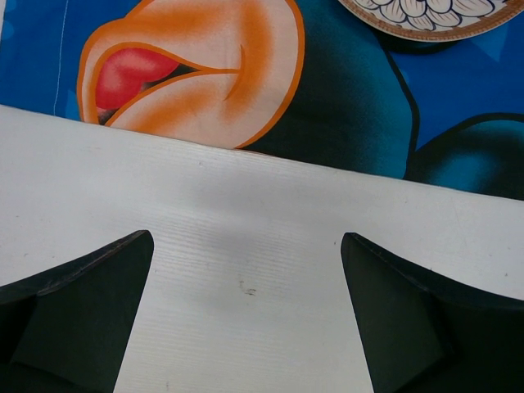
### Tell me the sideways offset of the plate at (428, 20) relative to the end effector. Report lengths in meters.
0.136 right

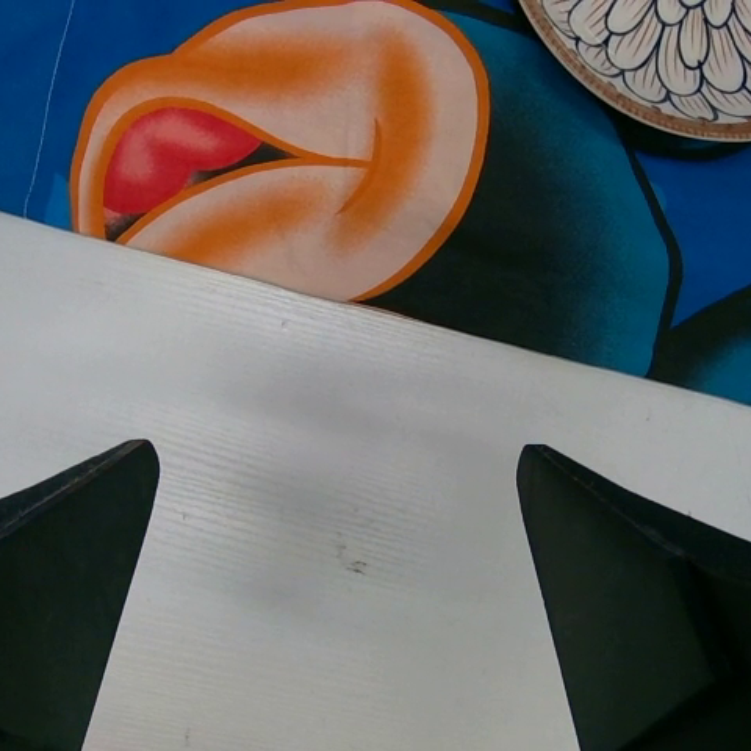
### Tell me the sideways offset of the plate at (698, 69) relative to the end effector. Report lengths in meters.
0.156 right

